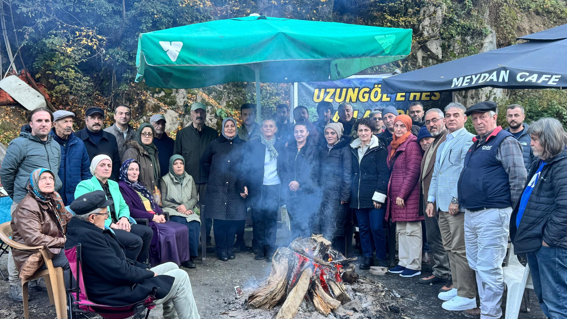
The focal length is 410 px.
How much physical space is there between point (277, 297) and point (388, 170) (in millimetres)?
2403

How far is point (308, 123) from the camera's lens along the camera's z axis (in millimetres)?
6338

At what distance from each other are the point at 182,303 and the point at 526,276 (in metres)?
3.01

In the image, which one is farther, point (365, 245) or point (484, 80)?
point (365, 245)

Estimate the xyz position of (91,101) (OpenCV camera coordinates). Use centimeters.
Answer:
(-568, -172, 1212)

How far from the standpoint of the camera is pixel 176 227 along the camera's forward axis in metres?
5.39

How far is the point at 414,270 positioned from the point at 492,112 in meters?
2.36

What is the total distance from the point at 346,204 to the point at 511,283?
2386 mm

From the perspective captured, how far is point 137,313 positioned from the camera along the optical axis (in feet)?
10.4

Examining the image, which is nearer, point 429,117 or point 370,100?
point 429,117

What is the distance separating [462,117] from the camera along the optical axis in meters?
4.46

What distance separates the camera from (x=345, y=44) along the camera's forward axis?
16.0 ft

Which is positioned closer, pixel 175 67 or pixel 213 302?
pixel 213 302

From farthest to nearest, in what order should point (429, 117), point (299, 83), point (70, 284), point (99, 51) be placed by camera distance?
point (99, 51), point (299, 83), point (429, 117), point (70, 284)

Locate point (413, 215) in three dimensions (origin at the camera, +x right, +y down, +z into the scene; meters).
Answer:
(1.65, 0.71, 5.24)

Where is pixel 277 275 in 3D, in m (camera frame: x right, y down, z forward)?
(-0.06, 1.23, 4.35)

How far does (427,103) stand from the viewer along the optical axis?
11.8 meters

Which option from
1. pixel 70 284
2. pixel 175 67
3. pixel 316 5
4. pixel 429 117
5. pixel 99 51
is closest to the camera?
pixel 70 284

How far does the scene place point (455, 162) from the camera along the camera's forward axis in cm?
447

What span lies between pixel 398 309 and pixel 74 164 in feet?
13.4

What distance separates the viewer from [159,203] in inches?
229

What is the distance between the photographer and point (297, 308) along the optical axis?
12.8ft

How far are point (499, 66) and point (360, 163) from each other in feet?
6.57
